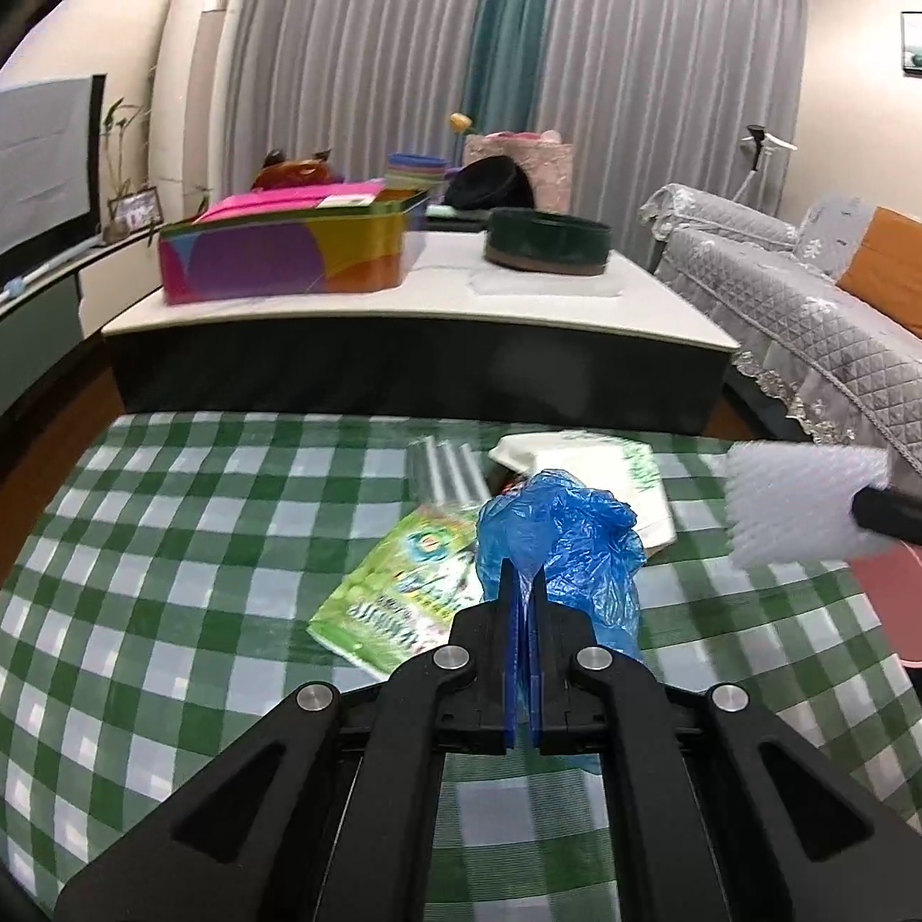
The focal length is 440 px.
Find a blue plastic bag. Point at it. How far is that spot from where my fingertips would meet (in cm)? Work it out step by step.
Where the fingertips would meet: at (523, 576), depth ≈ 13.1 cm
Blue plastic bag: at (560, 526), depth ≈ 14.1 cm
Forward = object depth - fingertip depth = 14.1 - 13.1 = 1.0 cm
Right of the fingertips ≈ 1.2 cm
Down from the fingertips ≈ -1.4 cm
Total distance = sqrt(forward^2 + right^2 + down^2) = sqrt(1.0^2 + 1.2^2 + (-1.4)^2) = 2.1 cm
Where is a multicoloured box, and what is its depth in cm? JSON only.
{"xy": [359, 247], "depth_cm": 29.2}
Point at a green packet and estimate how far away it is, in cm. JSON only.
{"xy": [391, 609], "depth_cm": 21.0}
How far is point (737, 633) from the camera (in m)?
0.23
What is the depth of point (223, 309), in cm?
27.9
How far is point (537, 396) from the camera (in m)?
0.35
